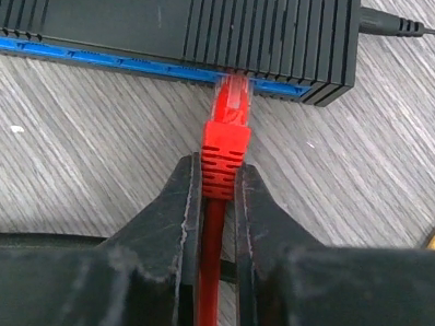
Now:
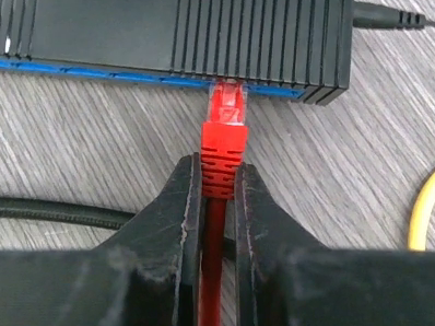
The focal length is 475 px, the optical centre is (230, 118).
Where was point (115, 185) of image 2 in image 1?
hidden
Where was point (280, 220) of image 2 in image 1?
on the gripper
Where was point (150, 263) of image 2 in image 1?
on the gripper
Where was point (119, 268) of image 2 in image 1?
on the gripper
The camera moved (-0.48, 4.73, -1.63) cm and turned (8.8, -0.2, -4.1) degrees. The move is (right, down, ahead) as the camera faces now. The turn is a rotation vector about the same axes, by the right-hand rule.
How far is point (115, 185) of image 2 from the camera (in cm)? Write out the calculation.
Same point in image 1: hidden, so can't triangulate
Estimated depth ≈ 15.1 cm
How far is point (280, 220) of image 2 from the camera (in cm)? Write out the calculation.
Same point in image 1: it moves with the camera, so can't triangulate
Estimated depth ≈ 9.5 cm
